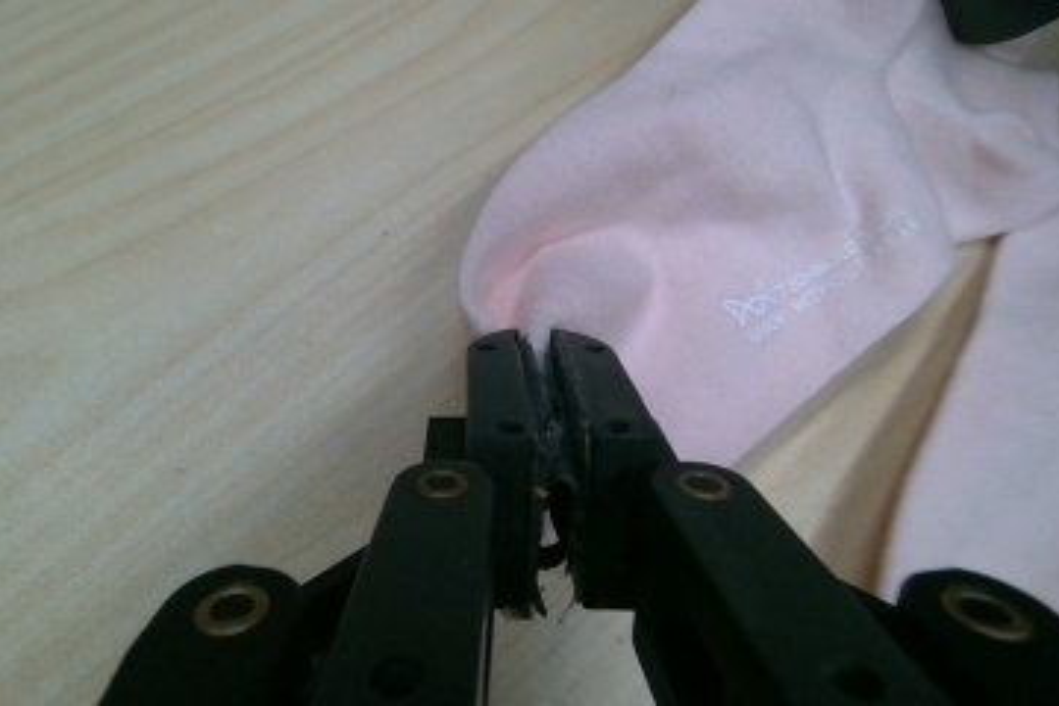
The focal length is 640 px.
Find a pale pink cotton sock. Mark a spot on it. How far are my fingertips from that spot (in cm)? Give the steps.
Where the fingertips would meet: at (534, 395), depth ~ 11.4 cm
Pale pink cotton sock: at (725, 225), depth ~ 12.1 cm
Forward = object depth - fingertip depth = 12.1 - 11.4 = 0.7 cm
Right of the fingertips ~ 3.7 cm
Down from the fingertips ~ -3.2 cm
Distance = sqrt(forward**2 + right**2 + down**2) = sqrt(0.7**2 + 3.7**2 + (-3.2)**2) = 4.9 cm
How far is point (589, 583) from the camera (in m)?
0.08
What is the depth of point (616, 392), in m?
0.08
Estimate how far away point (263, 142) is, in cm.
13.9
